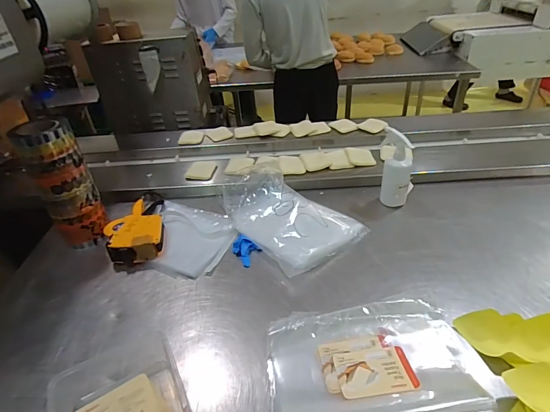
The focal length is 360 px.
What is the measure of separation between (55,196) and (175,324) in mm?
426

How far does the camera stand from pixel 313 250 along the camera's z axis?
84.7cm

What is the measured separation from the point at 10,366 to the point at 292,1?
1.47m

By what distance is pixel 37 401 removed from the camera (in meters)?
0.59

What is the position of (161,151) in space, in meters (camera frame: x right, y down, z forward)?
(-0.417, -0.202, 1.324)

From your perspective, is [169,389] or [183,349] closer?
[169,389]

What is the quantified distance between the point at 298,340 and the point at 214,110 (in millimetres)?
1172

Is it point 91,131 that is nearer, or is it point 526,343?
point 526,343

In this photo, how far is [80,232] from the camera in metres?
0.93

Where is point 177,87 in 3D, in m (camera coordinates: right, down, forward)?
(-0.378, -0.460, 1.388)

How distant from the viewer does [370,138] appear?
1.30 m

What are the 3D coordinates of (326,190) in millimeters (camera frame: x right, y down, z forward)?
(161, -47, 1116)

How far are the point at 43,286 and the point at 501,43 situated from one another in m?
2.54

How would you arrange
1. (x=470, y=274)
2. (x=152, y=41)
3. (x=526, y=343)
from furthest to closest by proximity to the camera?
1. (x=152, y=41)
2. (x=470, y=274)
3. (x=526, y=343)

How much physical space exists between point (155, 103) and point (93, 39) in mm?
287

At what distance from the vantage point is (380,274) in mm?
829

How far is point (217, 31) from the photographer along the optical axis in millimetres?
2593

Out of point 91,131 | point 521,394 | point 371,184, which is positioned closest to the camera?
point 521,394

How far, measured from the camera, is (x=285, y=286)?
0.81 m

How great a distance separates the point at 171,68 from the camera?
1.35 m

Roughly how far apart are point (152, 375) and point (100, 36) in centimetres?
113.6

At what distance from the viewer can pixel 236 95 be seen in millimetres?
2034

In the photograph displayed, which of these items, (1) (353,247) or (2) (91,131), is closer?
(1) (353,247)
